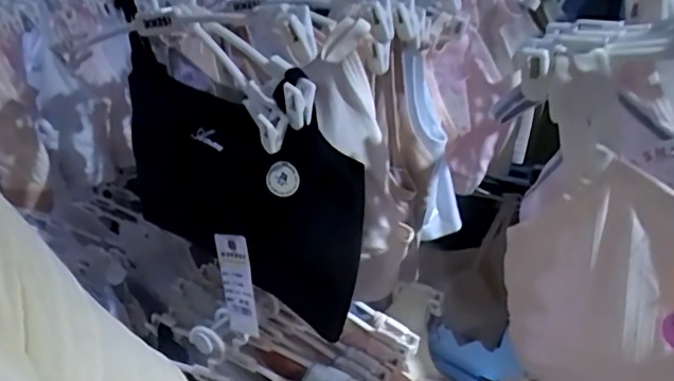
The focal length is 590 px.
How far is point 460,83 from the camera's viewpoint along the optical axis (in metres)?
0.557

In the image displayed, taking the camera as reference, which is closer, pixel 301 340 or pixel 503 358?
pixel 301 340

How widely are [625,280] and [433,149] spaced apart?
0.706ft

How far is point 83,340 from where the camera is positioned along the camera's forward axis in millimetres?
236

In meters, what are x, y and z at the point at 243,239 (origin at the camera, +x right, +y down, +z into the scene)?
(-0.079, 0.041, 0.497)

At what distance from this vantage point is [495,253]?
84.1cm

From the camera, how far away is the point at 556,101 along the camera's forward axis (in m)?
0.328

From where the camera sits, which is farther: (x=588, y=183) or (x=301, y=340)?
(x=301, y=340)

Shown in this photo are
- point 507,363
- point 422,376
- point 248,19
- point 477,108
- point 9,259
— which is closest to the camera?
point 9,259

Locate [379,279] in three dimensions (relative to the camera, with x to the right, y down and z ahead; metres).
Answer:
(0.038, 0.078, 0.523)

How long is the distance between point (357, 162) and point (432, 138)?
117mm

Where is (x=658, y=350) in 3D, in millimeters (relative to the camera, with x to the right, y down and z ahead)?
(170, 84, 315)

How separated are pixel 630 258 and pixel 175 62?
40.1 centimetres

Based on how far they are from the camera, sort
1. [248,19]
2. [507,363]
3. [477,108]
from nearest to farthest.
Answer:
1. [248,19]
2. [477,108]
3. [507,363]

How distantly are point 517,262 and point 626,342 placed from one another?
7.6 cm

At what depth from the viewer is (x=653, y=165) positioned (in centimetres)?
32.3

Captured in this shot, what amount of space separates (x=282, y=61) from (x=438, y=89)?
0.741 ft

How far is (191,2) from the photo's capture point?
43.5 cm

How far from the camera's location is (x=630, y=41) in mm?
314

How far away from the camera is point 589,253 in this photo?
0.327m

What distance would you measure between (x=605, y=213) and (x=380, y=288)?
0.851 ft

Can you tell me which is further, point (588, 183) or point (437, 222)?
point (437, 222)

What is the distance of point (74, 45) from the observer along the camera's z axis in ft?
1.575
